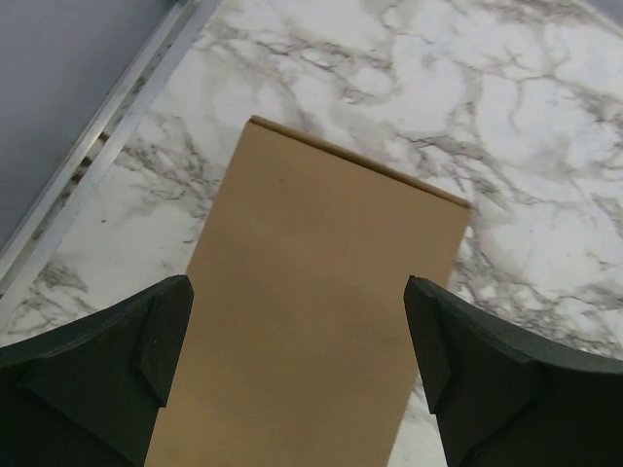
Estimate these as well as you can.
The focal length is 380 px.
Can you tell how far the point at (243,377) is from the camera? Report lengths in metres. 0.262
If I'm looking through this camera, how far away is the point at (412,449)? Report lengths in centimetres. 33.3
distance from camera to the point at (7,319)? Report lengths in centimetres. 30.5
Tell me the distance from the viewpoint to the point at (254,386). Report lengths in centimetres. 26.2
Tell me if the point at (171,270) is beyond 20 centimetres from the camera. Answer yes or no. Yes
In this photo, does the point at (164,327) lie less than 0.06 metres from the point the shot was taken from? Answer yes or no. No
